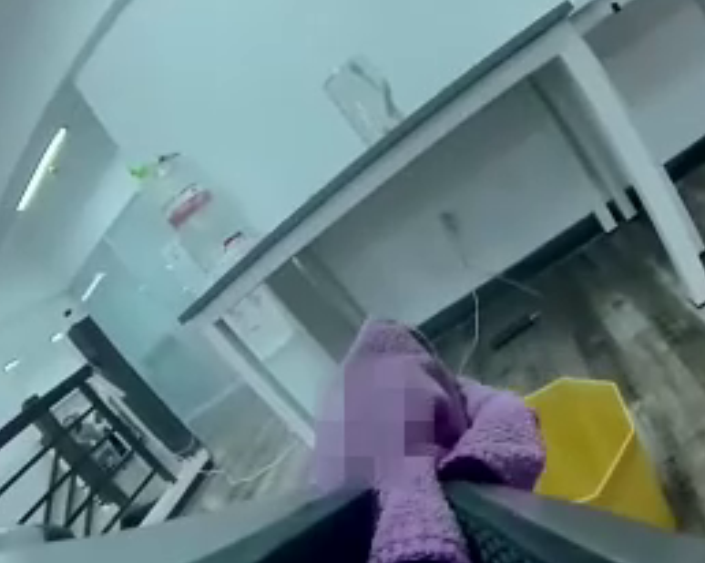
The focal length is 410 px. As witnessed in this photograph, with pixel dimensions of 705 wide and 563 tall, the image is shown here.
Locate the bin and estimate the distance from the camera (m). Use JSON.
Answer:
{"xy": [591, 446], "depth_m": 0.564}

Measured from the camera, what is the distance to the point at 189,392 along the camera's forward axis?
10.247ft

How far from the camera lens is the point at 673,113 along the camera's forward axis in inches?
48.25

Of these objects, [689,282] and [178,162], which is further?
[178,162]

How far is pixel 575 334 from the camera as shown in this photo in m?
1.096

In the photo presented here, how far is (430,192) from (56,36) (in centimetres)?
203.5

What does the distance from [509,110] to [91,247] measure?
2.849m

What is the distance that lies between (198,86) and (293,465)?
1.692m

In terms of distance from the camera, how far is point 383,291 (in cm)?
178.6

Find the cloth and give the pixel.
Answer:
[411,539]

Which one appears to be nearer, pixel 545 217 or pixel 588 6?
pixel 588 6

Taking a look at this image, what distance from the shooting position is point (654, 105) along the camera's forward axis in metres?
1.236

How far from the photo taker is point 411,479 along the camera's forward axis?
0.343ft

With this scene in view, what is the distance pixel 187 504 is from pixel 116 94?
7.299 ft

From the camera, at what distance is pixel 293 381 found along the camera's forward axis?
1678 mm

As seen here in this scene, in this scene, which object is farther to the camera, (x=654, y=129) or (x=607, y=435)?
(x=654, y=129)

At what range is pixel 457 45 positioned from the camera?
134.2 cm

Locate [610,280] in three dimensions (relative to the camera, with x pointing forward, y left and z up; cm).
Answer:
(117.2, -82.5, 0.4)

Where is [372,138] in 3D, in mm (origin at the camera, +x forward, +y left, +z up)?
(1103, -52, 395)
